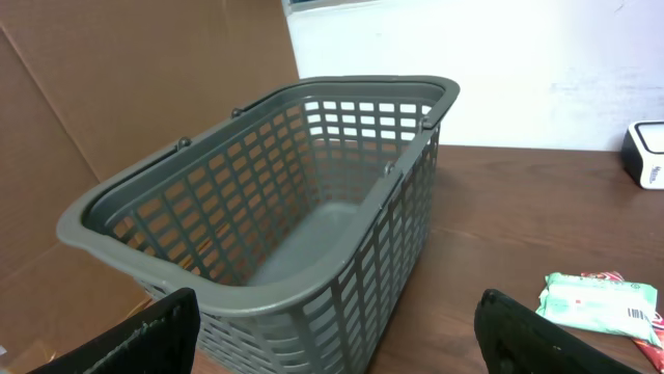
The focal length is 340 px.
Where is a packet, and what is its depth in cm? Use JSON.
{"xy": [603, 305], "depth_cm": 40.9}
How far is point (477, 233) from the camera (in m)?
0.596
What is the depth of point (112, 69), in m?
0.485
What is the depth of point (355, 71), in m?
0.879
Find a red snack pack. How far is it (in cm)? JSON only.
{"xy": [614, 275], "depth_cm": 44.6}
